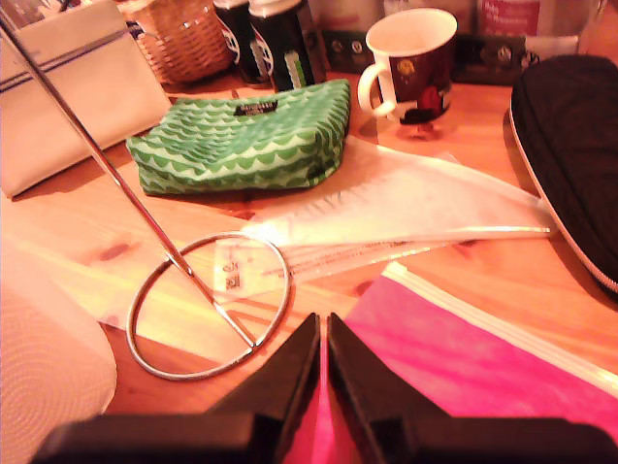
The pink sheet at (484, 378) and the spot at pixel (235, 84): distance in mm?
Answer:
473
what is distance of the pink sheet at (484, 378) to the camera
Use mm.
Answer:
264
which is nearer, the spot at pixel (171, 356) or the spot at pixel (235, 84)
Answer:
spot at pixel (171, 356)
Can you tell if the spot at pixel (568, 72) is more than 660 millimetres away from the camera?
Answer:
No.
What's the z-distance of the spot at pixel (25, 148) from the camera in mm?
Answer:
503
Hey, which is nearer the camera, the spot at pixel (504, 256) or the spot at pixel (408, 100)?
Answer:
spot at pixel (504, 256)
